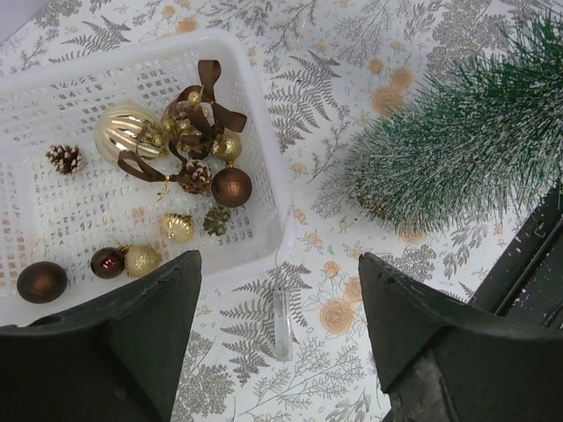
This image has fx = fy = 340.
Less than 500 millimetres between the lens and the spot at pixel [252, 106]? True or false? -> True
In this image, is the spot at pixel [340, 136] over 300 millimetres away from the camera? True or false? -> True
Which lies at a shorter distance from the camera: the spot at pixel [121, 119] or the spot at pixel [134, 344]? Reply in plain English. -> Looks like the spot at pixel [134, 344].
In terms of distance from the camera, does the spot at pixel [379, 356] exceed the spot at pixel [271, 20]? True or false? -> False
